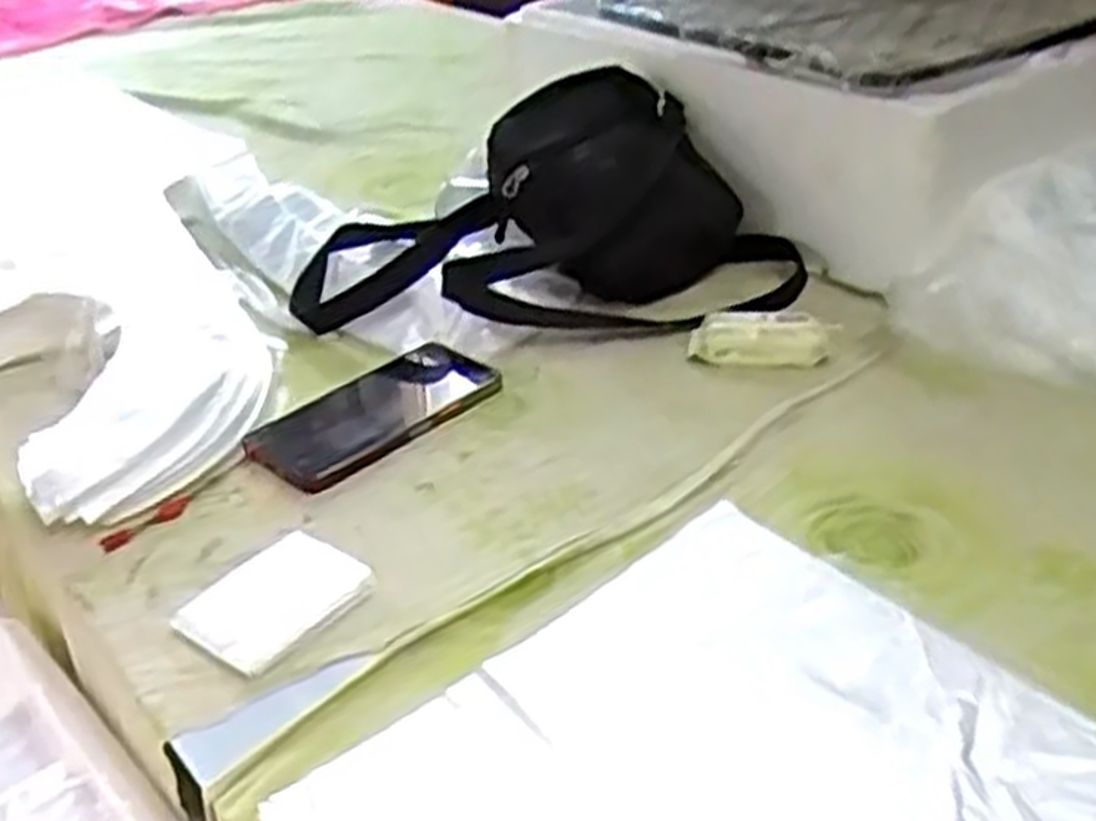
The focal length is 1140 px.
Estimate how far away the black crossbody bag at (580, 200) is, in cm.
86.0
